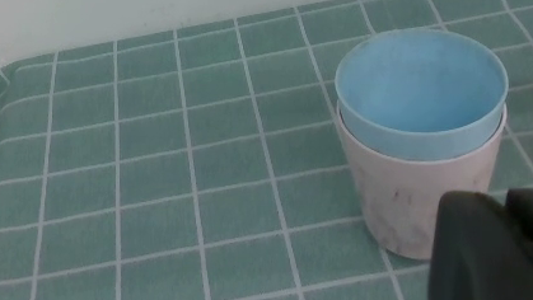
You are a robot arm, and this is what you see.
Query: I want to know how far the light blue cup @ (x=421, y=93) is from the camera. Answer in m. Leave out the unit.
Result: 0.415
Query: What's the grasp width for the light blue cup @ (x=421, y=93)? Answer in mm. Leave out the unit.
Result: 78
